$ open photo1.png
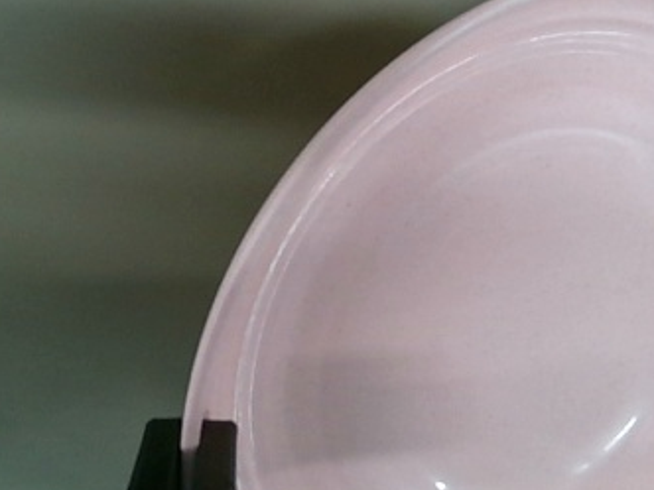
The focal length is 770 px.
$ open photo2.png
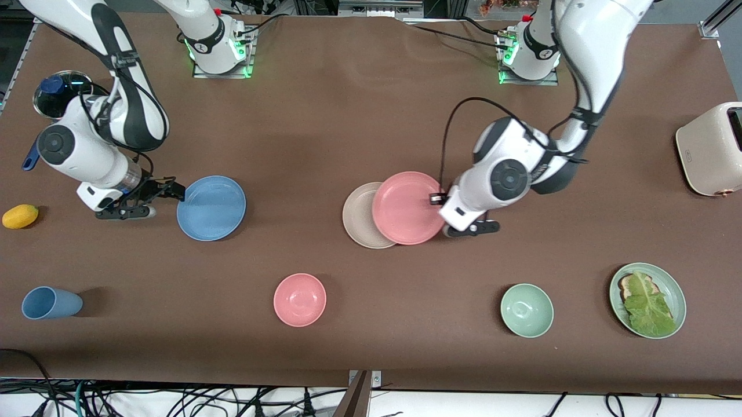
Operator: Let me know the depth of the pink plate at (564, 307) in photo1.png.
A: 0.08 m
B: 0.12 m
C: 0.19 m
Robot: C: 0.19 m
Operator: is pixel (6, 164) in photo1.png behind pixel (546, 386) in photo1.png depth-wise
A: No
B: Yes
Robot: B: Yes
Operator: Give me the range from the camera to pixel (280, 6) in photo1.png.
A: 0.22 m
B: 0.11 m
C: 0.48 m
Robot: A: 0.22 m
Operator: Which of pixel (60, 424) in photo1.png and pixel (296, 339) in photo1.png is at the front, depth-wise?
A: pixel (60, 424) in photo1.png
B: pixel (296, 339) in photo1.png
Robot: B: pixel (296, 339) in photo1.png
